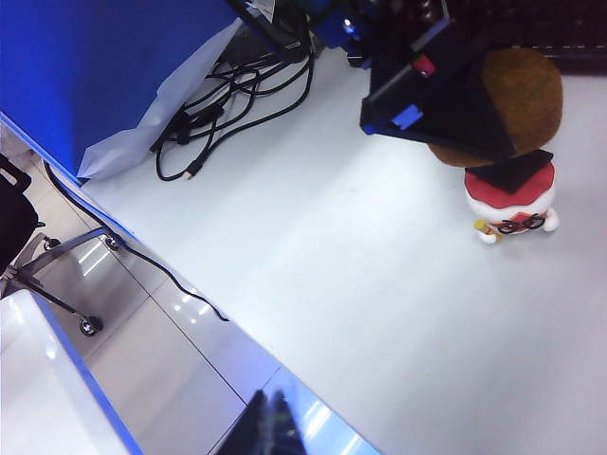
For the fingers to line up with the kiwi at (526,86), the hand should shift 108 mm right.
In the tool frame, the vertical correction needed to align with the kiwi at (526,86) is 31 mm up.
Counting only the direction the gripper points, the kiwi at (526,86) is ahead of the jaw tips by 148 mm.
